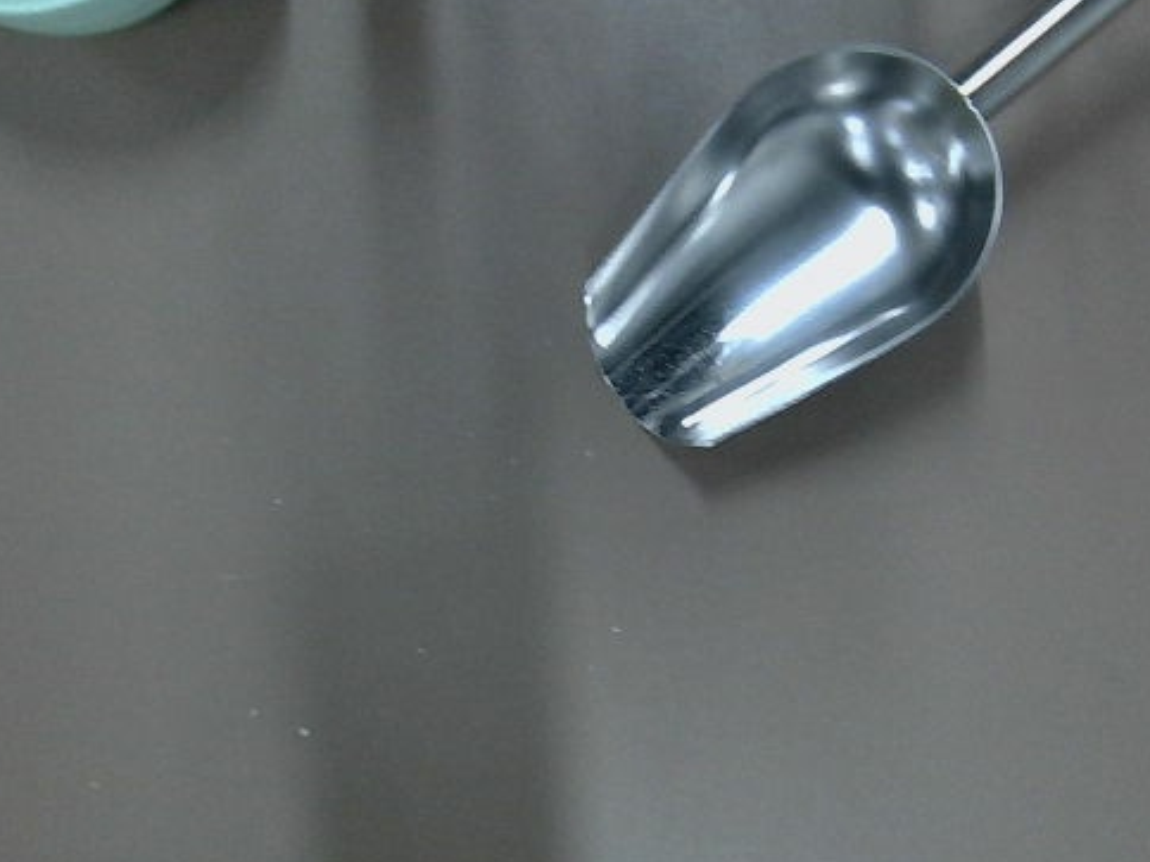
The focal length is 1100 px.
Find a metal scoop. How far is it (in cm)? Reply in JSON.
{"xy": [828, 217], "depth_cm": 36.7}
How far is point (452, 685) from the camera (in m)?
0.40
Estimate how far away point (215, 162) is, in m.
0.41
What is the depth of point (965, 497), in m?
0.39
